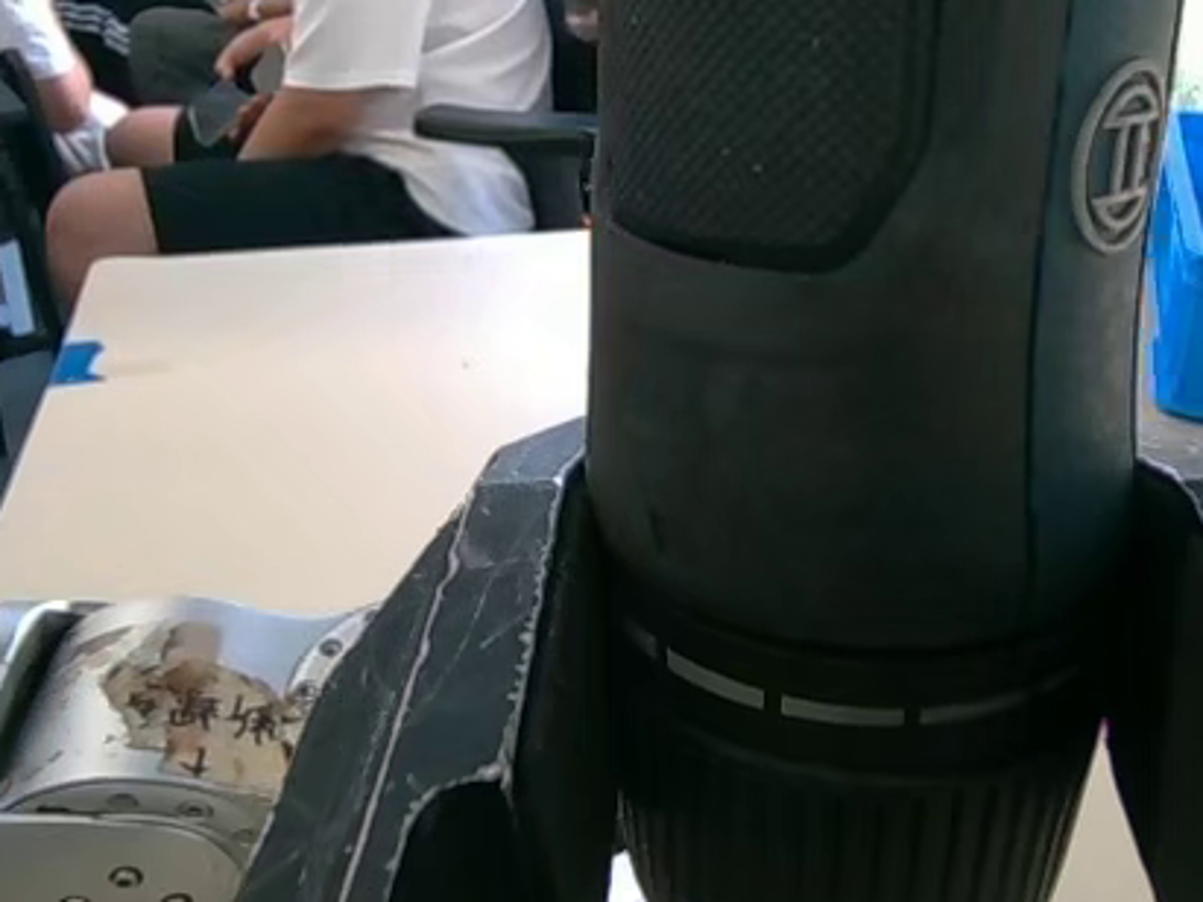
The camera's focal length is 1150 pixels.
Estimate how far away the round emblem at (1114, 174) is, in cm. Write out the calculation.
Real size ≈ 1.1 cm
Endpoints: (1105, 253), (1129, 61)
Apparent size = √((1129 - 1105)² + (253 - 61)²) = 193 px
Distance = focal length × real size / apparent size = 1150 × 1.1 / 193 = 6.6 cm
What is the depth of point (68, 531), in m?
0.400
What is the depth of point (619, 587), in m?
0.076
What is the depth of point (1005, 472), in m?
0.067
